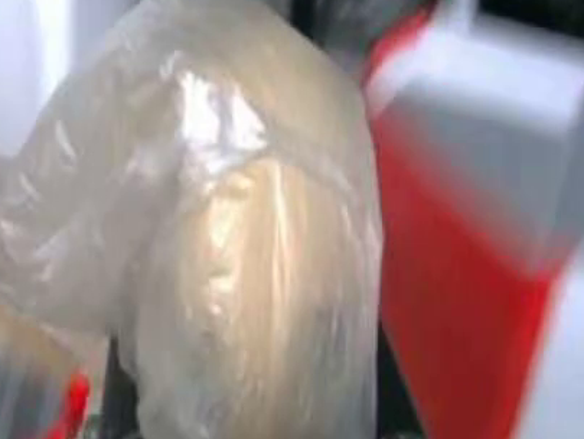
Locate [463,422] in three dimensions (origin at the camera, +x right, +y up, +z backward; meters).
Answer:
(0.049, -0.045, -0.213)

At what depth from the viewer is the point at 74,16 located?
0.808m

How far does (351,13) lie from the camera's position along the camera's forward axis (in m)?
1.821

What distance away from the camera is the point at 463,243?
213mm

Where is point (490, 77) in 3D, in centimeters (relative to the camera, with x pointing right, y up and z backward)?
(11.4, 6.2, -44.0)

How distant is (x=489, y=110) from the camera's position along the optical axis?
1.453 ft

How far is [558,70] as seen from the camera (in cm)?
43.6

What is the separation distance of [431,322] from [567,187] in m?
0.246

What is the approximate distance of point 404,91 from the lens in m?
0.431

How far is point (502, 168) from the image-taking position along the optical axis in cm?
45.2

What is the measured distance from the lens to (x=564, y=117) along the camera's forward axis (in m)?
0.433

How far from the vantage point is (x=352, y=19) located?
5.930 feet

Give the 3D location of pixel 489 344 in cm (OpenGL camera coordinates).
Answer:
(5.3, -2.6, -20.0)
